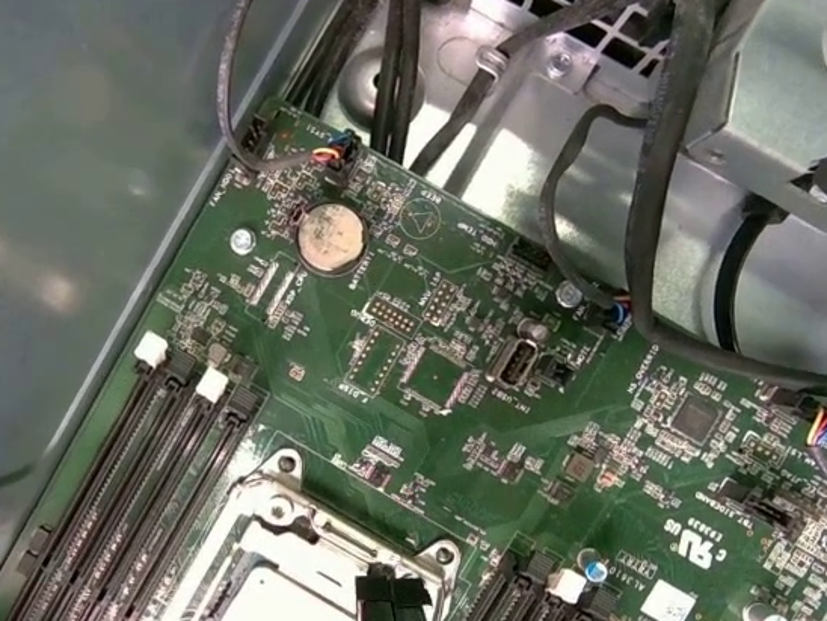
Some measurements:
### The chip located at (696, 419) less wide than 2.3 cm? Return a boolean.
True

